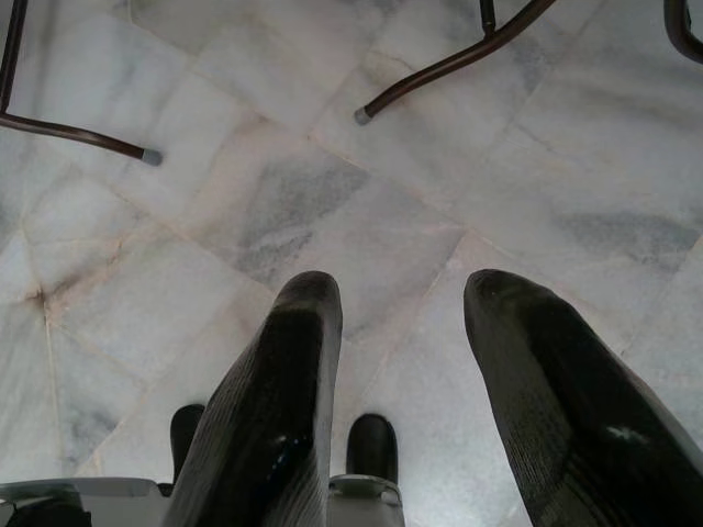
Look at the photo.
Prompt: Is it the spot at x=381, y=383 or the spot at x=238, y=110 that's farther from the camera?
Response: the spot at x=238, y=110

Prompt: quick check: the spot at x=164, y=98 or the spot at x=420, y=78 closer to cam?
Response: It looks like the spot at x=420, y=78 is nearer.

Prompt: Distance of the spot at x=37, y=396 from the lens?
Response: That's 712 mm.

Prompt: distance camera the spot at x=289, y=226
Response: Estimated at 729 mm.

Prompt: Depth reading at the spot at x=371, y=147?
Response: 743 mm, roughly.

Prompt: Distance, the spot at x=420, y=78 to the spot at x=164, y=98?
Response: 492 mm or so.

Prompt: How long would a straight line from the spot at x=371, y=147 to the spot at x=37, y=396 be?
Response: That's roughly 677 mm.

Prompt: Give an estimate of the distance between the spot at x=238, y=110 and the spot at x=381, y=383.
Response: 539 mm or so.

